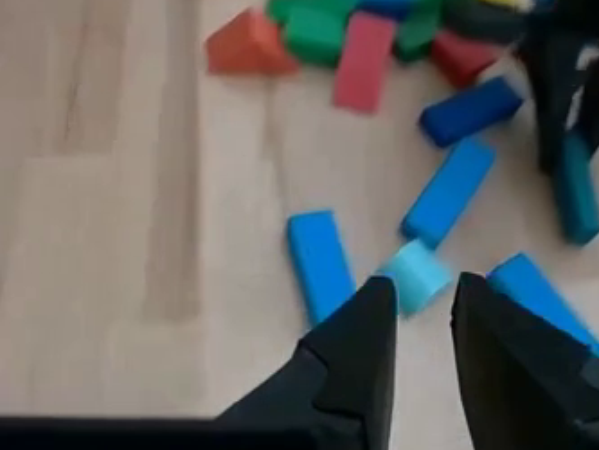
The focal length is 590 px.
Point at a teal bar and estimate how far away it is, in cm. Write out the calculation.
Location: (572, 193)
Endpoints: (565, 134), (584, 244)
Size in pixels = sqrt((584 - 565)^2 + (244 - 134)^2) = 112 px
True size ≈ 7.0 cm
Distance = focal length * true size / size in pixels = 590 * 7.0 / 112 = 36.9 cm
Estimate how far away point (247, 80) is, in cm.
37.4
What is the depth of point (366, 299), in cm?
9.2
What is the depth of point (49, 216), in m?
0.304
